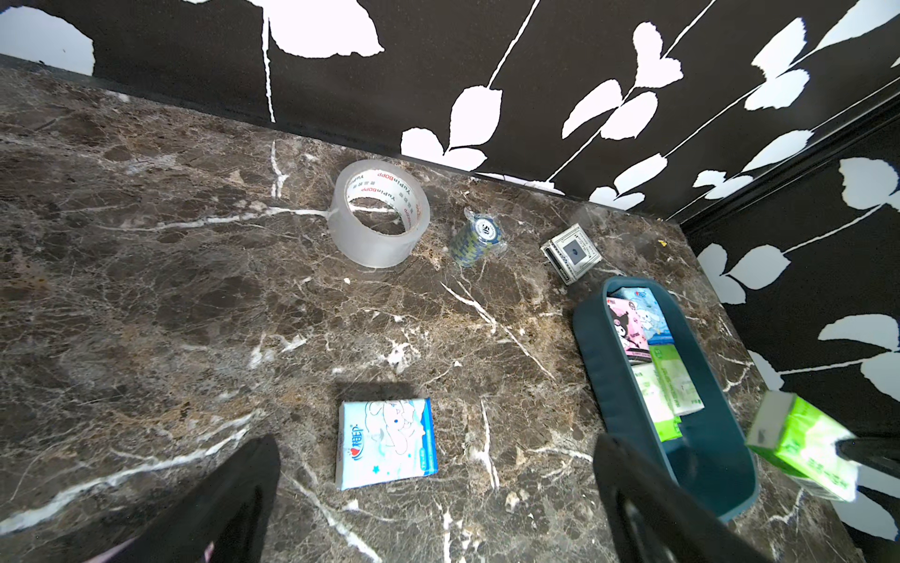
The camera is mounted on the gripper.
Measured end to end, the box near (386, 430) is approximately 7.3 centimetres.
The real width of the tape roll near (370, 178) is roughly 9.0 centimetres.
The pink pack sits 38.0 centimetres from the camera.
From the lens, the box near (386, 430) is about 24.0 centimetres away.
